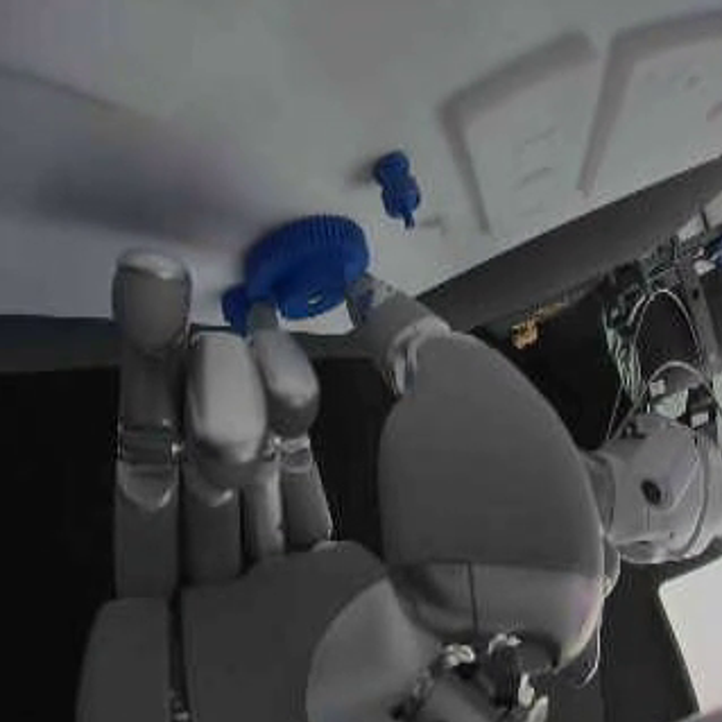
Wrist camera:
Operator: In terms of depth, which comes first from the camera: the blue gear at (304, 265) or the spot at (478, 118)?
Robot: the spot at (478, 118)
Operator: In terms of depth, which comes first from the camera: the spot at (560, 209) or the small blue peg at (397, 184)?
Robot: the small blue peg at (397, 184)
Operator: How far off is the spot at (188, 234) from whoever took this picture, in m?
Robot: 0.096 m
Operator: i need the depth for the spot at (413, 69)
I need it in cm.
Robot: 6.8 cm
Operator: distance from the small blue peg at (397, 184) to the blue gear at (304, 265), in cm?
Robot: 5.0 cm
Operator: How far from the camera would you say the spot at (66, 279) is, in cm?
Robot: 8.1 cm
